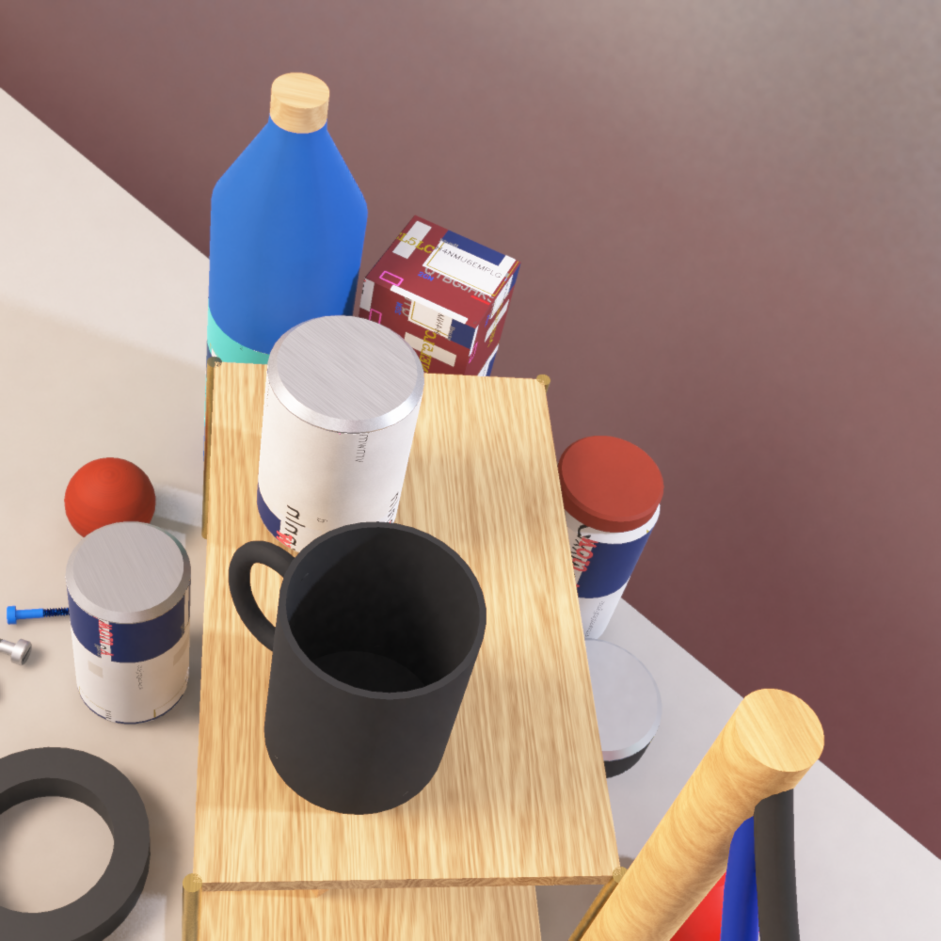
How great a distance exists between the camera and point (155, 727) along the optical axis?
31.73 inches

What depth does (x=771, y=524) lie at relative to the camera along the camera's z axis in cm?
123.4

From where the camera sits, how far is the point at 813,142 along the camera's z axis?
993 millimetres

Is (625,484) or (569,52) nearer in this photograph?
(625,484)

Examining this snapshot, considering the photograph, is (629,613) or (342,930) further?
(629,613)

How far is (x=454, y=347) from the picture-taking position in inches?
31.13

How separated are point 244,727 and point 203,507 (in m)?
0.27

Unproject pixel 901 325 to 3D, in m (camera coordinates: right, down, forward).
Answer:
(0.327, -0.110, 1.025)

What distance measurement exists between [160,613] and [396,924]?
21.7 centimetres

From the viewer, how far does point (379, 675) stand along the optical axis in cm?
65.6

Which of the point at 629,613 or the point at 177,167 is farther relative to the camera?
the point at 177,167

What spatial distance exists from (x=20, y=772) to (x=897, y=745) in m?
0.84

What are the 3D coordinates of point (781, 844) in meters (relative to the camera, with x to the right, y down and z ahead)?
(0.099, 0.119, 0.431)

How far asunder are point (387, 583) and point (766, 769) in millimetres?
242

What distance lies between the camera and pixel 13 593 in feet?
2.77

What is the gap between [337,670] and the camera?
654mm

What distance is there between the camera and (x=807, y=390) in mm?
1121

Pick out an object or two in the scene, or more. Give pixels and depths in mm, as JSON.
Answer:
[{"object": "mug", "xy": [367, 638], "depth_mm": 653}, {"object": "ball", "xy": [108, 495], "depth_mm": 839}]
